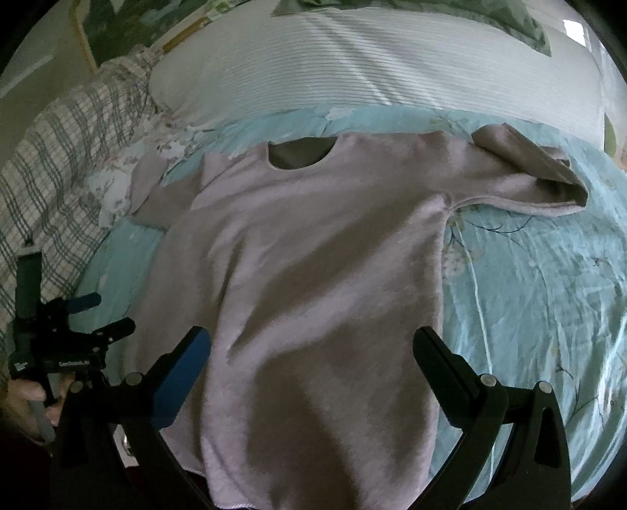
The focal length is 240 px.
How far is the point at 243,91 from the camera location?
0.53 metres

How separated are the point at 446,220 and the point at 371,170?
170mm

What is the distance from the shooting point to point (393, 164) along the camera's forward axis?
1.220ft

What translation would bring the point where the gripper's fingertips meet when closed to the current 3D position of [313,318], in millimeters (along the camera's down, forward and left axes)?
(19, 97, 1)

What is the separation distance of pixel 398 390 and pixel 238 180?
1.453 feet

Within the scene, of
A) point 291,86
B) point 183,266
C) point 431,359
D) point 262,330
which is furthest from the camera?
point 291,86

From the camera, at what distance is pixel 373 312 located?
0.21m

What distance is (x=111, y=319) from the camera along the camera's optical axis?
0.32m

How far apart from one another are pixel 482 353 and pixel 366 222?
0.21 metres

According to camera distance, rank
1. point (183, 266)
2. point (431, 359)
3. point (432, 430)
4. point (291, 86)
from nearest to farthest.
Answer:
point (431, 359) < point (432, 430) < point (183, 266) < point (291, 86)

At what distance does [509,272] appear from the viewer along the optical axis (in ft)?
0.68

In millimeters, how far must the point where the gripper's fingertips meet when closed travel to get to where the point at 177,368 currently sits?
78

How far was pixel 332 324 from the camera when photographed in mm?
218

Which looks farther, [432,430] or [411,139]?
[411,139]

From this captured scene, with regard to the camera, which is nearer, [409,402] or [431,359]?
[431,359]

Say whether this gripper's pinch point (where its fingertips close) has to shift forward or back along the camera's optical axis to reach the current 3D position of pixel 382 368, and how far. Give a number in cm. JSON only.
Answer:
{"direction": "forward", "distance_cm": 4.8}

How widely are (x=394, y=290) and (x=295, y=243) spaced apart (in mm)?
140

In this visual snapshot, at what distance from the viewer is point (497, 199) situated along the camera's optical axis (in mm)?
251

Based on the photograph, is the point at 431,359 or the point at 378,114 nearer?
the point at 431,359

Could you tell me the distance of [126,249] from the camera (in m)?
0.46

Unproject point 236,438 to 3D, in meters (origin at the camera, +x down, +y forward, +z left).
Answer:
(0.156, 0.162, 0.068)

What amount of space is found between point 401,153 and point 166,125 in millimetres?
843

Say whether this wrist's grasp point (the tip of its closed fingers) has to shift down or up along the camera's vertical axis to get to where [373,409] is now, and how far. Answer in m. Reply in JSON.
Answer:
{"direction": "down", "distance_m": 0.079}

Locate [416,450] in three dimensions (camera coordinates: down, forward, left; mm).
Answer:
(138, 123, -75)

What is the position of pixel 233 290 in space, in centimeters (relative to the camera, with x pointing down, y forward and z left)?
(3.5, 27.2, 9.4)

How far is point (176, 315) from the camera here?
0.28 metres

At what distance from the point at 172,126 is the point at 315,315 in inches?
35.10
